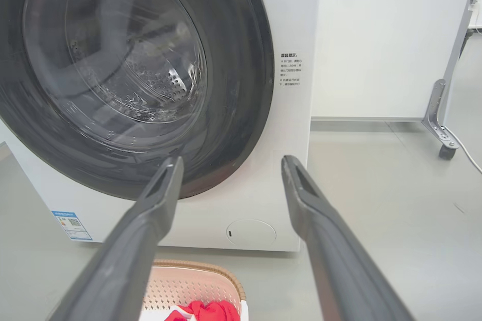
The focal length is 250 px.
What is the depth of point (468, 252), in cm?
58.7
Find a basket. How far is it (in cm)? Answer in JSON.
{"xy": [185, 282], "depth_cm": 47.6}
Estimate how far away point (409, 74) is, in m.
0.928
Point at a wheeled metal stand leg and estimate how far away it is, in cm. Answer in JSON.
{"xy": [431, 123], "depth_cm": 100.6}
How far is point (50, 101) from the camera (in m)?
0.456
